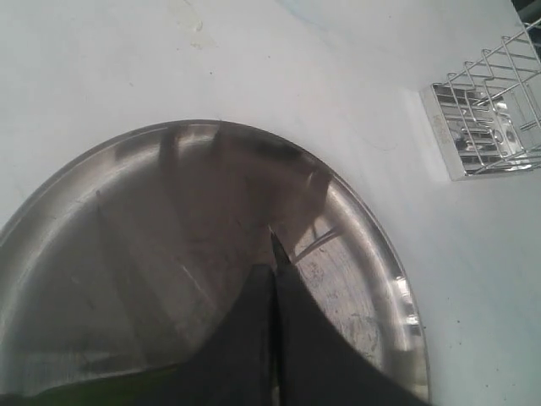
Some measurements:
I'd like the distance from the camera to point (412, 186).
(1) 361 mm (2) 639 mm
1
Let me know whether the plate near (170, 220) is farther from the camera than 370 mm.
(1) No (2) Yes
1
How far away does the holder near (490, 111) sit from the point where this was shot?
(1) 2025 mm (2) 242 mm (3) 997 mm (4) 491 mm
4
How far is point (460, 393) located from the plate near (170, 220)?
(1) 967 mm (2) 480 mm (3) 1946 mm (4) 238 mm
4
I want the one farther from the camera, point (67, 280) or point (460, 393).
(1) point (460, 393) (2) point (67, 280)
1
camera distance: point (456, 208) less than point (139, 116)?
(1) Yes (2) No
2
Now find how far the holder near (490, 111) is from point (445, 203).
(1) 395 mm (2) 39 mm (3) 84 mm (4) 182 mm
4
